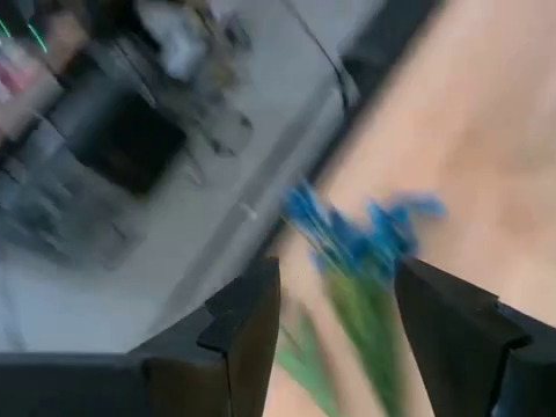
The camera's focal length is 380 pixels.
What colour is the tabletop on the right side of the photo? It's a light tan, peachy wood colour.
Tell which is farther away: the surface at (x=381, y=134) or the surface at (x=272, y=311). surface at (x=381, y=134)
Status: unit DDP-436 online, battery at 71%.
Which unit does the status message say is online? DDP-436
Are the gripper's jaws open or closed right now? The gripper is open, with a clear gap between its two dark jaws.
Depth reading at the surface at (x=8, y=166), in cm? 210.8
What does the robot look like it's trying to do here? It seems to be reaching down to pick up something from the table.
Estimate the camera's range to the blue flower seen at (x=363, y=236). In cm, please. 30.5
